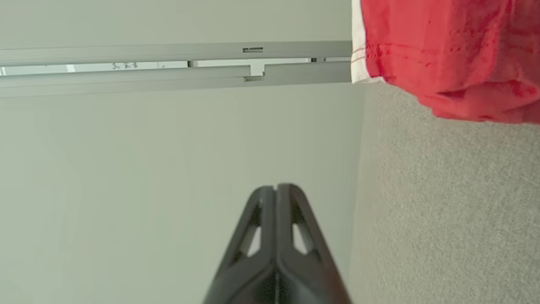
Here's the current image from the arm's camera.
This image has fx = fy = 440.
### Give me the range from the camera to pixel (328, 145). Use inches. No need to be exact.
Somewhere near 34 inches.

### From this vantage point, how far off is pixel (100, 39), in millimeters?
Estimated at 745 millimeters.

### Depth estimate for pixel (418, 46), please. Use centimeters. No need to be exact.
I'd estimate 20 centimeters.

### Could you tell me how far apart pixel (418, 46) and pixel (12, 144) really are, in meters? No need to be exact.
Somewhere around 0.82 meters.

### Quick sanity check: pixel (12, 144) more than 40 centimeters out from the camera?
yes

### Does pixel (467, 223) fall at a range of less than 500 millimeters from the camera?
yes

